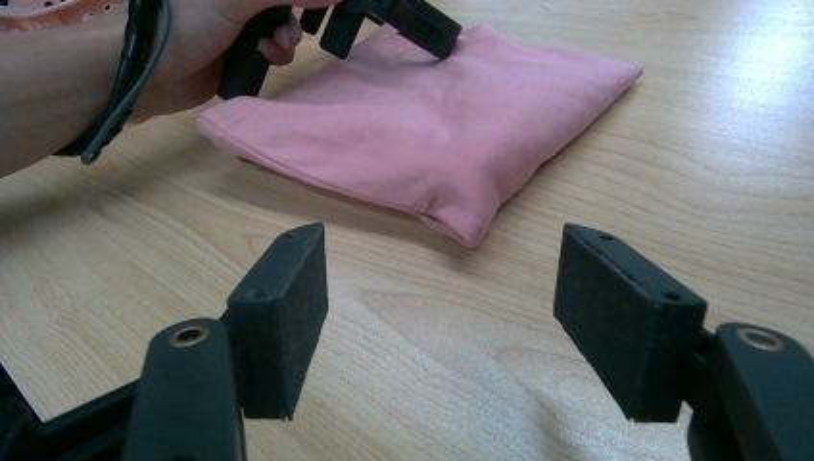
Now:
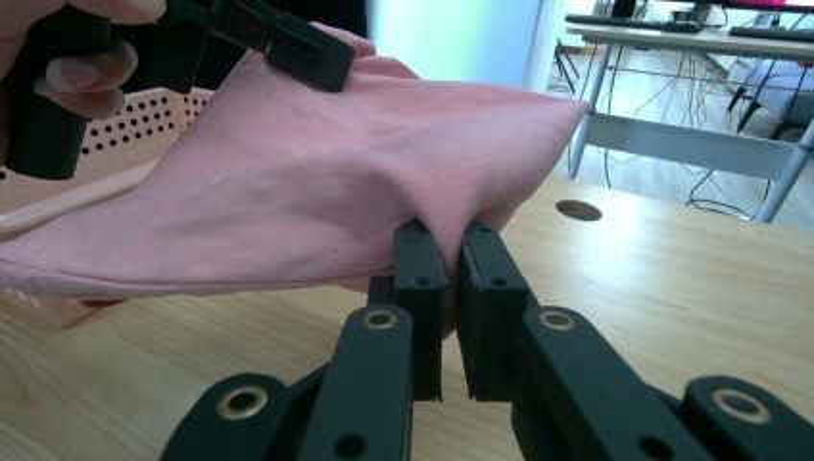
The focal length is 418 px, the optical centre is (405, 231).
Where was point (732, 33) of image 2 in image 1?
out of view
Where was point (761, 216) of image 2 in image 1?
out of view
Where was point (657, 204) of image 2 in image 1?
out of view
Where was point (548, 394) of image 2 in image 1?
on the gripper
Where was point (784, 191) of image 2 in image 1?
out of view
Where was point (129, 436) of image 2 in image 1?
[184, 183]
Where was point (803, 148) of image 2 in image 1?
out of view
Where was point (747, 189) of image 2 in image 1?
out of view
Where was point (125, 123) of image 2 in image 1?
out of view
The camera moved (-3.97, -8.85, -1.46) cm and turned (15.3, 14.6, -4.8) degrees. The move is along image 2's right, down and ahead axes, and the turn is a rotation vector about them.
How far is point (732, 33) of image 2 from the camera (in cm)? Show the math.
Same point in image 1: out of view, so can't triangulate
Estimated depth ≈ 133.7 cm
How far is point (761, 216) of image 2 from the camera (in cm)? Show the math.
Same point in image 1: out of view, so can't triangulate
Estimated depth ≈ 162.8 cm
